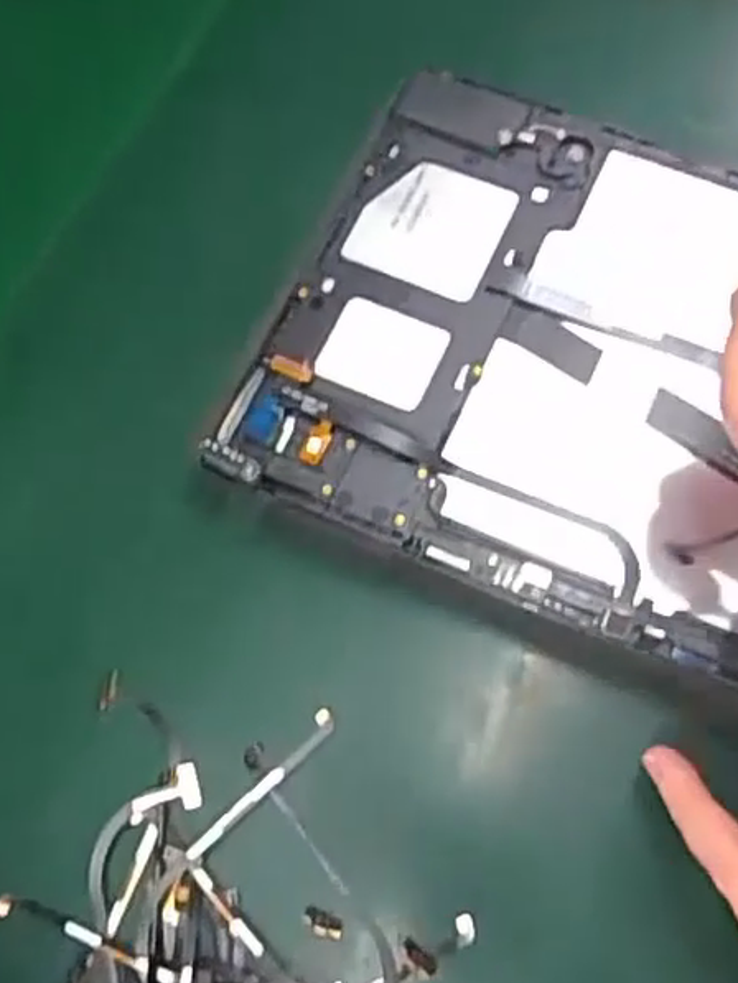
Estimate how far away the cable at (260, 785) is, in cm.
28.3
